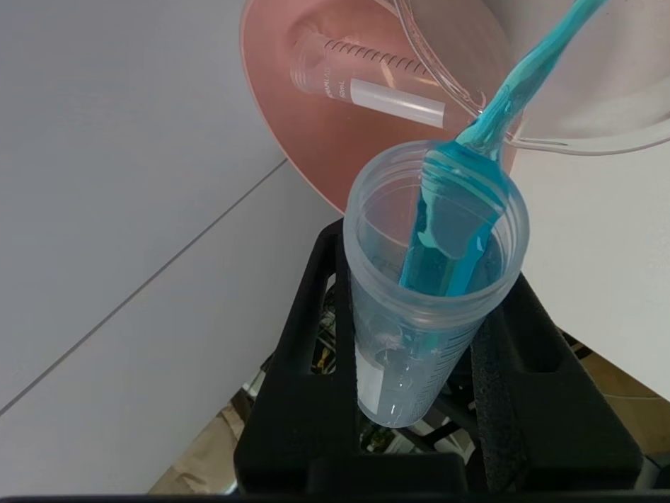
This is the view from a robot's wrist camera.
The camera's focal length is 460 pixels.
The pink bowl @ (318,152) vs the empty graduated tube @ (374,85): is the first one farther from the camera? yes
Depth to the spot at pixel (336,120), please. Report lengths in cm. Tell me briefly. 28.1 centimeters, roughly.
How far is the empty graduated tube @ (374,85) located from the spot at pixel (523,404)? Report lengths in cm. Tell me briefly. About 18.6 centimeters, straight-line.
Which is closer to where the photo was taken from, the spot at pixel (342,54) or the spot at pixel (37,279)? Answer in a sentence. The spot at pixel (342,54) is closer.
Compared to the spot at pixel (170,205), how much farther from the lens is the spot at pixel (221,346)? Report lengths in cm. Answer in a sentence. It's 20.0 centimeters deeper.
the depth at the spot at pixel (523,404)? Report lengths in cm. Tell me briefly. Estimated at 7.0 centimeters.
